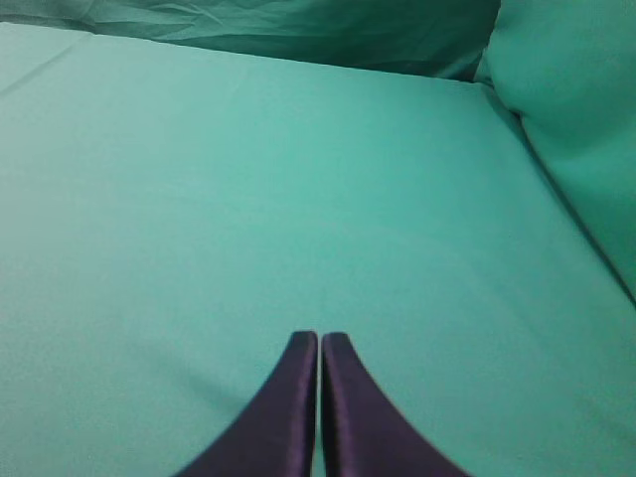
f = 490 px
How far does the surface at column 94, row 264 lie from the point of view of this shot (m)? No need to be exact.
0.32 m
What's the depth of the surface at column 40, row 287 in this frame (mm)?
305 mm
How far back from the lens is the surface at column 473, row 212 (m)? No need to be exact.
0.40 m
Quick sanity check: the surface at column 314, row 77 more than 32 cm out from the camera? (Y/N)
Y
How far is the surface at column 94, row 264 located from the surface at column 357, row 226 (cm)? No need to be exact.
19 cm
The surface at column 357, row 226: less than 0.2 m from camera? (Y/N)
N
